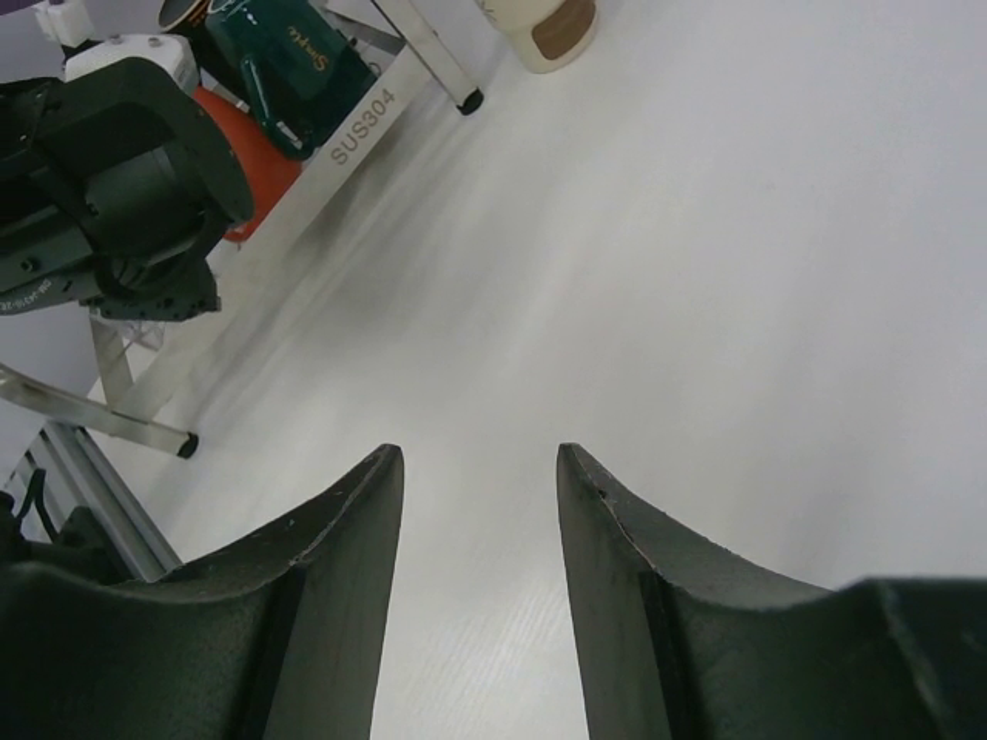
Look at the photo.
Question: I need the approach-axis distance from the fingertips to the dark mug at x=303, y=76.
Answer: 37.1 cm

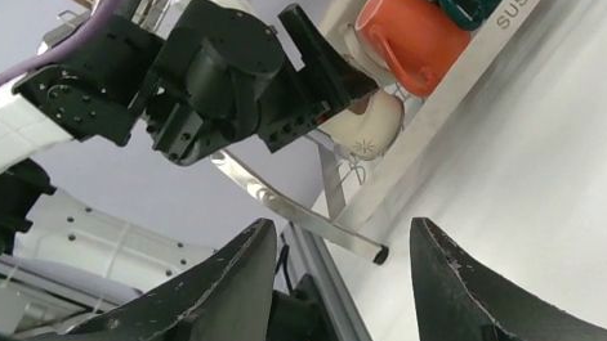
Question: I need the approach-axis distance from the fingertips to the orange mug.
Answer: 33.7 cm

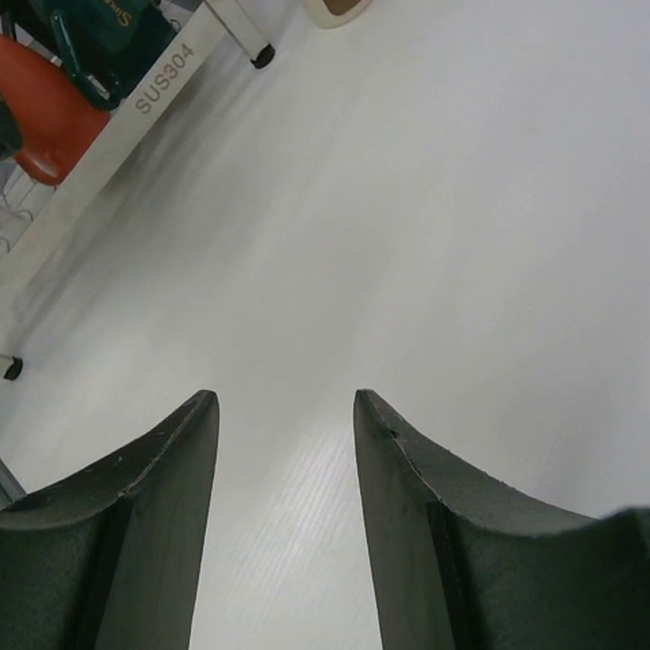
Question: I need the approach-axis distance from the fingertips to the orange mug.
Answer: 33.0 cm

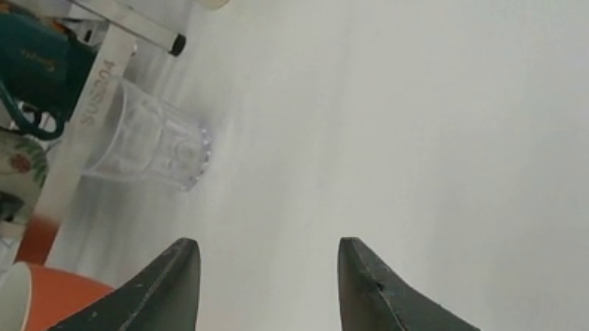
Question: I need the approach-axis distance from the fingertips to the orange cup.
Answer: 12.4 cm

